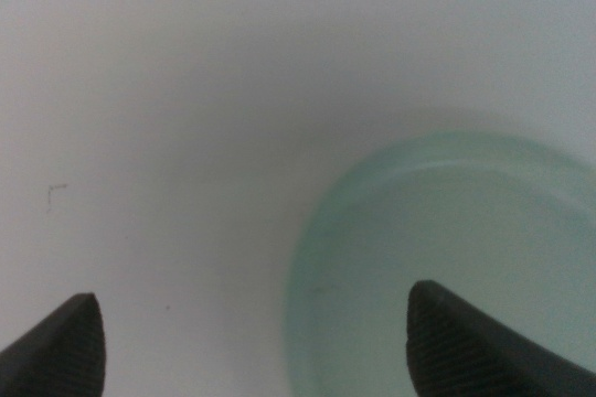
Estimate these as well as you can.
forward gap from the gripper tips along the gripper's axis to the mint green bowl at (442, 248): 9.4 centimeters
the mint green bowl at (442, 248) L/R of the gripper: Right
